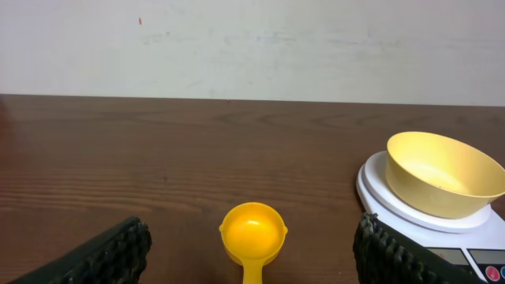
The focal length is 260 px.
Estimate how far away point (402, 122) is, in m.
0.544
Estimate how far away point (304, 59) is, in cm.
57.0
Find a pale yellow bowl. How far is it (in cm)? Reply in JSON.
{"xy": [444, 177], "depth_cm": 32.3}
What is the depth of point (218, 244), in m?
0.275
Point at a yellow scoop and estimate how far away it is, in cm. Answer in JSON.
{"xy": [253, 229], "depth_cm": 28.1}
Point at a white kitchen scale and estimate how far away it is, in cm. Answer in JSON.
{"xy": [465, 240], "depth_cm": 26.6}
